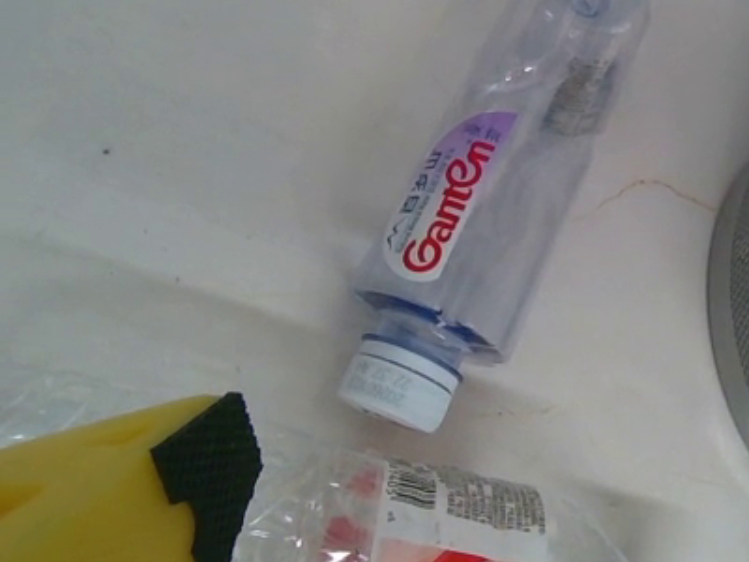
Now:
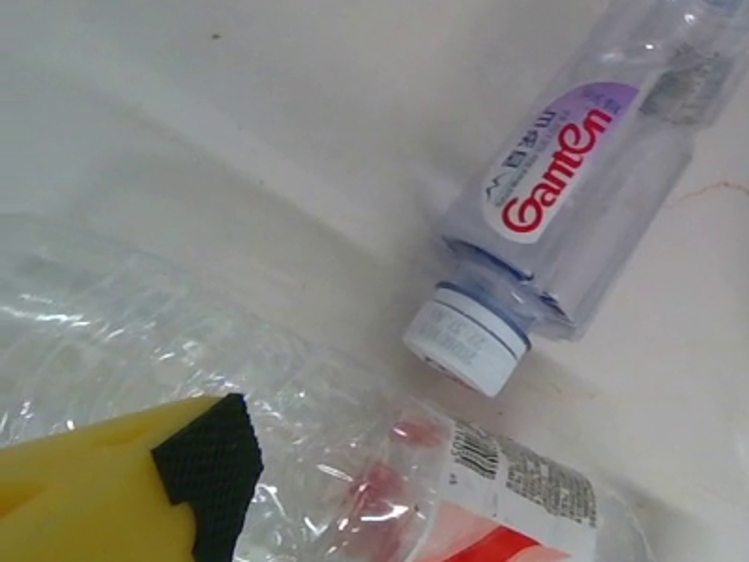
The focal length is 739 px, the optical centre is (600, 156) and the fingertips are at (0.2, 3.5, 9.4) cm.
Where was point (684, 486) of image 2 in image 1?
[653, 477]
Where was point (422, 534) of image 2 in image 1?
out of view
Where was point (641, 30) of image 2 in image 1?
[517, 55]
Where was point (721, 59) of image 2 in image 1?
[609, 65]
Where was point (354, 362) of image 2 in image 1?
[284, 428]
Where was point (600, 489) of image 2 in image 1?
[550, 497]
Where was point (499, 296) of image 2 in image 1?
[423, 336]
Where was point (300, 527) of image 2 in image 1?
out of view
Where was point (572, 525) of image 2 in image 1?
[520, 536]
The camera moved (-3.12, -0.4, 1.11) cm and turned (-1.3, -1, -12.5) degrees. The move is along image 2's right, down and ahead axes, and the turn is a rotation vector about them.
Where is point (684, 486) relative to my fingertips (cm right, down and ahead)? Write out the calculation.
In image 1: (653, 477)
Lens distortion: small
Corrected for the turn = (653, 477) rotated by (1.3, 1, 12.5) degrees = (597, 463)
Parallax in x = 597 - 684 = -87 px
Pixels from centre = 597 - 600 = -3 px
Depth = (focal length · move right - pixels from centre · move ahead) / parallax = (739 · (-3.12) - (-3) · 1.11) / (-87) = (-2305.68 - (-3.33)) / (-87) = -2302.35 / (-87) = 26.5 cm
Right of the camera = (x - centre x) · depth / focal length = (684 - 600) · 26.5 / 739 = 3.0 cm
Down from the camera = (y - centre y) · depth / focal length = (486 - 156) · 26.5 / 739 = 11.8 cm
From the fingertips = (right, down, depth) - fingertips = (3.0, 11.8, 26.5) - (0.2, 3.5, 9.4) = (2.8, 8.3, 17.1) cm
Would closing now pinch that exact spot? no
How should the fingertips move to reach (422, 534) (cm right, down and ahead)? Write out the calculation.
In image 1: out of view, so can't triangulate
Depth by eye ≈ 16.3 cm
Right of the camera = (x - centre x) · depth / focal length = (422 - 600) · 16.3 / 739 = -3.9 cm
Down from the camera = (y - centre y) · depth / focal length = (534 - 156) · 16.3 / 739 = 8.3 cm
From the fingertips = (right, down, depth) - fingertips = (-3.9, 8.3, 16.3) - (0.2, 3.5, 9.4) = (-4.1, 4.8, 6.9) cm
Would closing now pinch that exact spot? no
